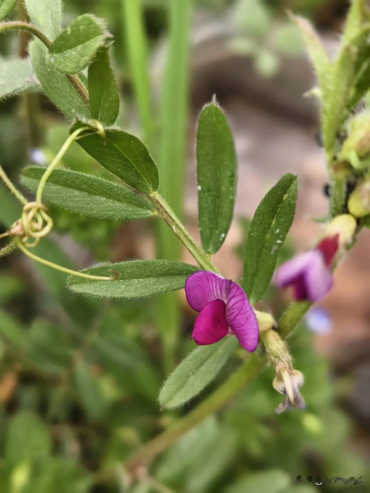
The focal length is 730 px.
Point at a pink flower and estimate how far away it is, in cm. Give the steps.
Pixel: (220, 310)
Edges: (190, 275), (254, 349)
Size in the image = √((254 − 190)² + (349 − 275)²) = 98 px
Physical size ≈ 1.3 cm
Distance from the camera = focal length × physical size ÷ size in the image = 730 × 1.3 ÷ 98 = 9.7 cm
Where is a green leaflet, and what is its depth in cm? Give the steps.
Pixel: (214, 176)
Edges: (214, 102), (214, 252)
Size in the image = 252 − 102 = 150 px
Physical size ≈ 2.3 cm
Distance from the camera = focal length × physical size ÷ size in the image = 730 × 2.3 ÷ 150 = 11.2 cm
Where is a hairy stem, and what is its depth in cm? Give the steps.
Pixel: (183, 234)
Edges: (152, 194), (217, 273)
Size in the image = √((217 − 152)² + (273 − 194)²) = 102 px
Physical size ≈ 1.5 cm
Distance from the camera = focal length × physical size ÷ size in the image = 730 × 1.5 ÷ 102 = 10.7 cm
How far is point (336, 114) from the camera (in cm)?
11.0
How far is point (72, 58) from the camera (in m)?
0.095
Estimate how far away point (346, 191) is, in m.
0.112
